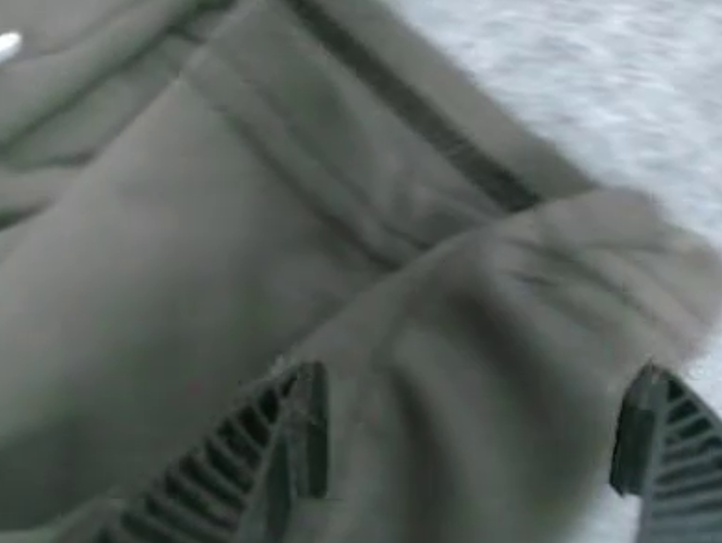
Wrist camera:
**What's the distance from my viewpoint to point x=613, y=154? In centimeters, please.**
18.3 cm from the camera.

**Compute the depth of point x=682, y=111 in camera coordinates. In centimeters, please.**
18.7 cm, roughly.

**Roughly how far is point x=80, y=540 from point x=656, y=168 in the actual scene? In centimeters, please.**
The distance is about 14.2 cm.

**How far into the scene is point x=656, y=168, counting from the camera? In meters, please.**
Approximately 0.183 m.

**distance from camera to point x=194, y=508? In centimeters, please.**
It's roughly 9.7 cm from the lens.

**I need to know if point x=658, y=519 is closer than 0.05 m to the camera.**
no

